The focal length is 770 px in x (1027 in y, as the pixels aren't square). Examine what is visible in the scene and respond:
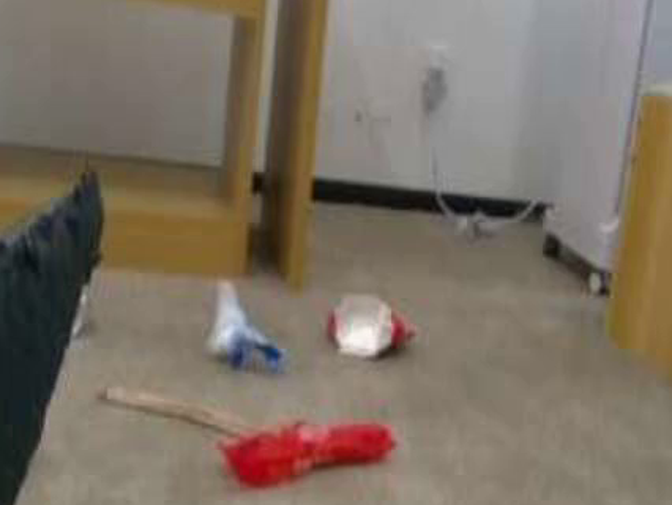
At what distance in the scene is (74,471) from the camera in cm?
89.6

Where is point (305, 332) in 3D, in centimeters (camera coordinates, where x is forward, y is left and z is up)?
(134.1, 5.4, -10.4)

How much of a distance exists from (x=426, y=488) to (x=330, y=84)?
4.217 feet

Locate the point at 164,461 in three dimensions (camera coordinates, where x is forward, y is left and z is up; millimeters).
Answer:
(935, 209, -190)

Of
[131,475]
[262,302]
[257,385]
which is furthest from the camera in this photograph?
[262,302]

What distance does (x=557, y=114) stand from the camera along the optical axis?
2305 mm

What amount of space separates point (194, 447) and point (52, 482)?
17.6cm

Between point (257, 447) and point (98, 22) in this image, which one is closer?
point (257, 447)

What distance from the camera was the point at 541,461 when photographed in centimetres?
108.1

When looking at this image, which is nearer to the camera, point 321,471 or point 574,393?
point 321,471

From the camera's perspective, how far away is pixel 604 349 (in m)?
1.500

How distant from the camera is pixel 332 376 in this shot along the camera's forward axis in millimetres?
1210

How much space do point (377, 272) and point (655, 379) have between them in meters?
0.600

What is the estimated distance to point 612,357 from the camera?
1.474 m

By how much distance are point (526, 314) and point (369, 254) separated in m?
0.390

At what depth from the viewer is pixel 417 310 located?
1.540 metres

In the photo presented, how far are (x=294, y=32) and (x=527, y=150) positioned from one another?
1.013 meters

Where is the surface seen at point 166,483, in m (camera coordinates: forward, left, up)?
(0.899, 0.199, -0.202)

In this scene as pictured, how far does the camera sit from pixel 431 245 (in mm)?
1941

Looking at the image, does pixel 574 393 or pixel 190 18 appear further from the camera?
pixel 190 18

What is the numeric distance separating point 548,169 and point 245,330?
1.429 metres

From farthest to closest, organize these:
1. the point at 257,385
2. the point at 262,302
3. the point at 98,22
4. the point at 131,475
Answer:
the point at 98,22 → the point at 262,302 → the point at 257,385 → the point at 131,475

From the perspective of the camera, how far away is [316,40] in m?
1.426
